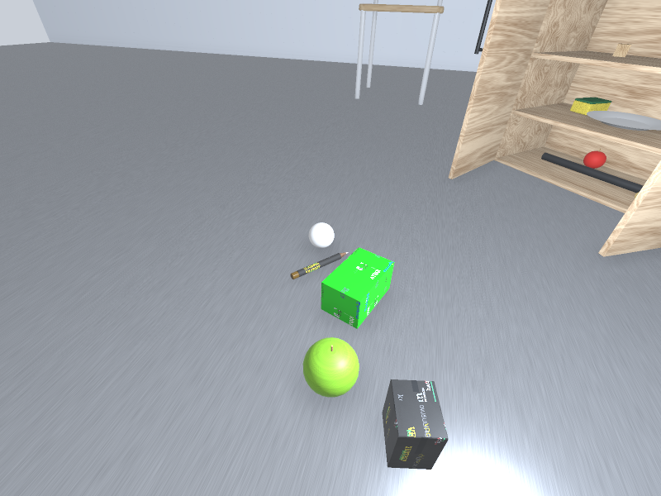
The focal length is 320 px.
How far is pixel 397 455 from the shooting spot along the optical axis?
0.353 metres

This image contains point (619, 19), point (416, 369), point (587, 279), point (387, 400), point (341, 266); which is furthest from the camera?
point (619, 19)

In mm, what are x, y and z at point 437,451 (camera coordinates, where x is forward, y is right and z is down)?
(344, 116, 220)

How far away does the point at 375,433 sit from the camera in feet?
1.327

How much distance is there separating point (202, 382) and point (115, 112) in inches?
64.01

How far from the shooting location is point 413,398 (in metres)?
0.358

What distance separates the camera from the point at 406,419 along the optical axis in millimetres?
339

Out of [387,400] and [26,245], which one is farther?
[26,245]

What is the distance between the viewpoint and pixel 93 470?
36.4 centimetres

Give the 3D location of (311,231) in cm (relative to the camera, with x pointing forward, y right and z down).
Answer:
(68.7, -4.0, -3.5)

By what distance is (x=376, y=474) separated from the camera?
369 mm

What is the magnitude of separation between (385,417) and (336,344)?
4.19 inches

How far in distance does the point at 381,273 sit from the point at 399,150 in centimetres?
82.0

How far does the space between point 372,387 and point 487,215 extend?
61.1 centimetres

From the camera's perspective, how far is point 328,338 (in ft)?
1.447

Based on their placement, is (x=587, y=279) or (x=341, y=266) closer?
(x=341, y=266)

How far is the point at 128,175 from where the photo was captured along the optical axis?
3.236ft

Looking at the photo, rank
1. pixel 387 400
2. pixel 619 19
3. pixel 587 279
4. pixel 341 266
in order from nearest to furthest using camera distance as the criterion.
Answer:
pixel 387 400, pixel 341 266, pixel 587 279, pixel 619 19

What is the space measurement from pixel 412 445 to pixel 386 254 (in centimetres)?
41.8

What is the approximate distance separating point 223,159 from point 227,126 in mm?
384

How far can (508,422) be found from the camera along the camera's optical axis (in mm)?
420

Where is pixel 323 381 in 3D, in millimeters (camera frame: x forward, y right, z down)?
(402, -9, 169)

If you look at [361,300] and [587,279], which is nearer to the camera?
[361,300]
